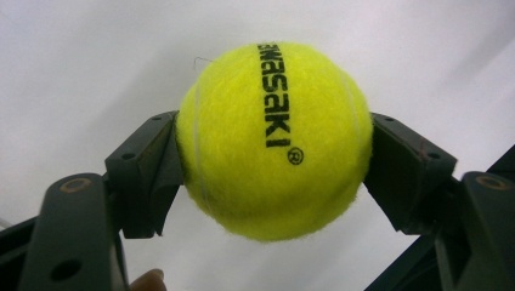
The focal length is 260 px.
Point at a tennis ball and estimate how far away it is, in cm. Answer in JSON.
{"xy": [273, 120], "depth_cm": 6.2}
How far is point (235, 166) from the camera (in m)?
0.06
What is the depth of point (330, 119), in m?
0.06
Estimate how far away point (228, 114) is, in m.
0.06
